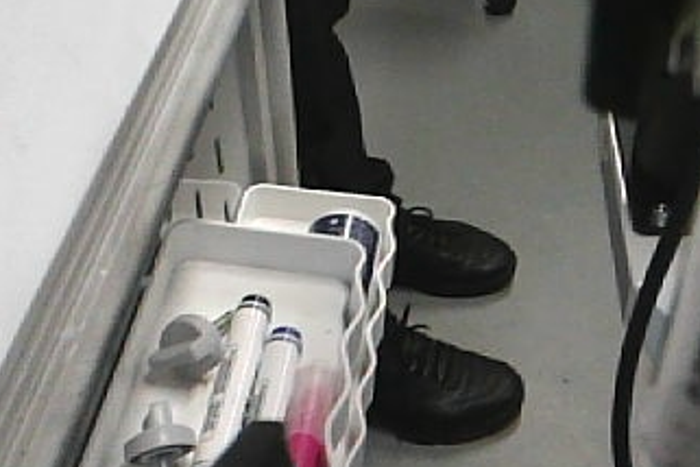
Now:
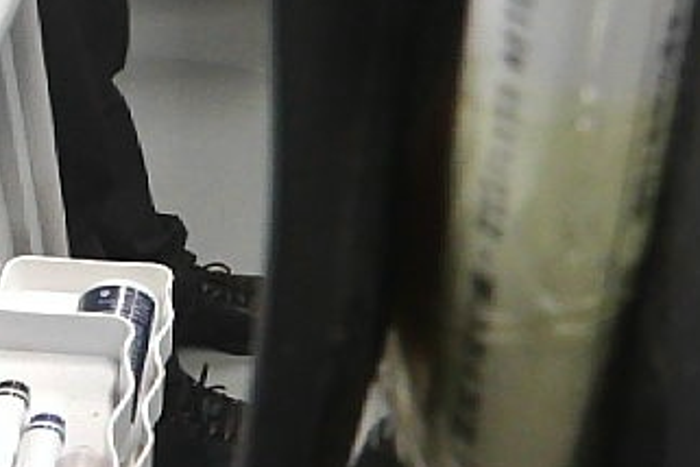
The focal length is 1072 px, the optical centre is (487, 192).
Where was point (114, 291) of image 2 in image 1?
[342, 219]
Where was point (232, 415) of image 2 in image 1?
[430, 355]
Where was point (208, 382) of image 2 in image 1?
[409, 322]
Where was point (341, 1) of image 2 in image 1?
moved
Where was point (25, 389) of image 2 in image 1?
[267, 303]
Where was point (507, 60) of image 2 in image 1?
moved
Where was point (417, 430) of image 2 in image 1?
moved
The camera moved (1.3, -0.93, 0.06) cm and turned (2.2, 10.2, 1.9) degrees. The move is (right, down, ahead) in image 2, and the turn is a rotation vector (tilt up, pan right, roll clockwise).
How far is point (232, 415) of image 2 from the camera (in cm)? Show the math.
In image 1: (430, 355)
Lens distortion: small
With the camera's turn undone = (430, 355) rotated by (-2.2, -10.2, -1.9) degrees = (240, 407)
Parallax in x = 240 − 232 = 8 px, too small to triangulate
Depth ≈ 122.6 cm
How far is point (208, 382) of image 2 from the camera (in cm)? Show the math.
In image 1: (409, 322)
Lens distortion: small
With the camera's turn undone = (409, 322) rotated by (-2.2, -10.2, -1.9) degrees = (217, 374)
Parallax in x = 217 − 208 = 9 px, too small to triangulate
Depth ≈ 131.9 cm
